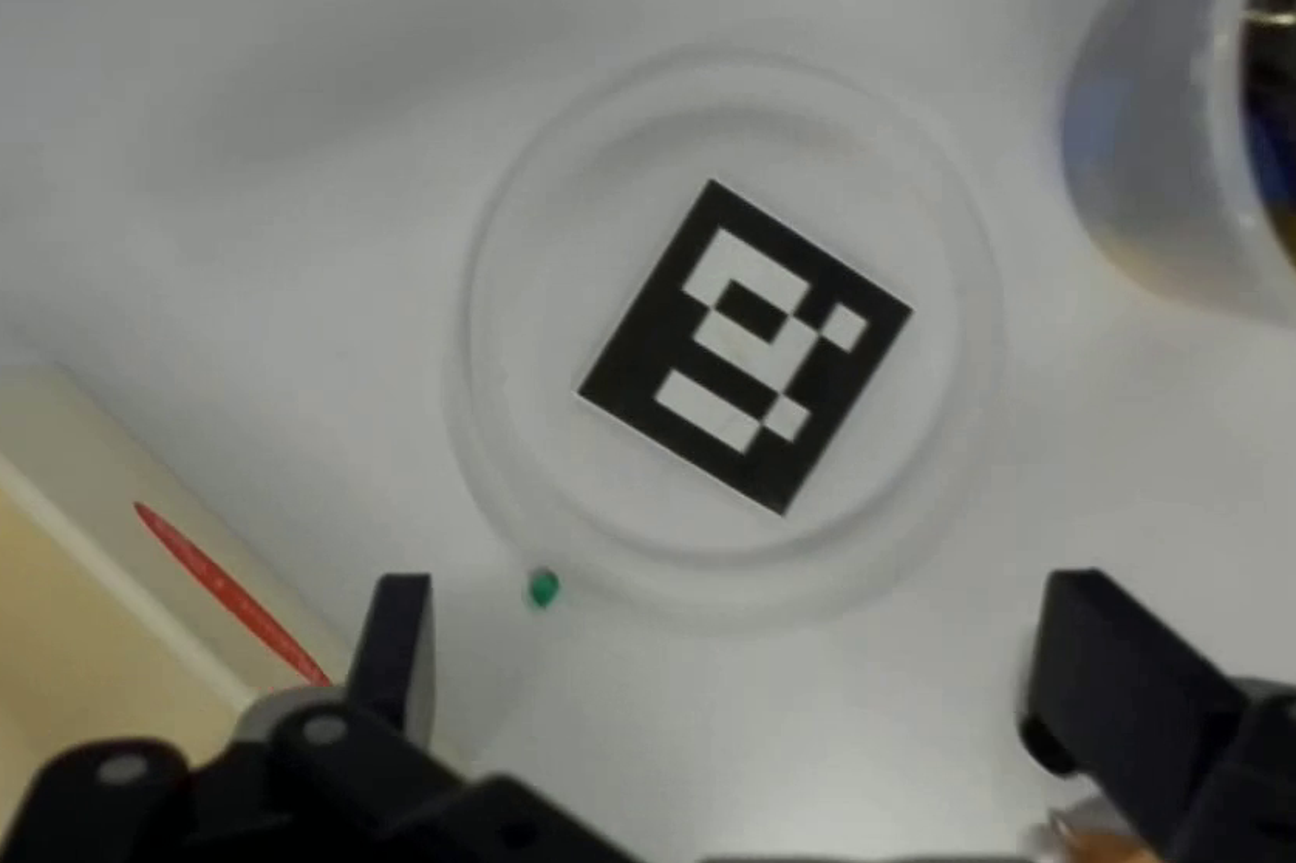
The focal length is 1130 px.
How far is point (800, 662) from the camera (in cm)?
27.2
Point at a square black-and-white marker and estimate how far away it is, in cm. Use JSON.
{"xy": [758, 330], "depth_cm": 25.8}
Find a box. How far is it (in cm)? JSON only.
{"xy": [2, 603], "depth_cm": 25.6}
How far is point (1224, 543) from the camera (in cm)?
27.3
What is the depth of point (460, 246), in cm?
25.2
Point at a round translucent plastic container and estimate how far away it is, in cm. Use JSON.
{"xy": [744, 121], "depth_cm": 25.0}
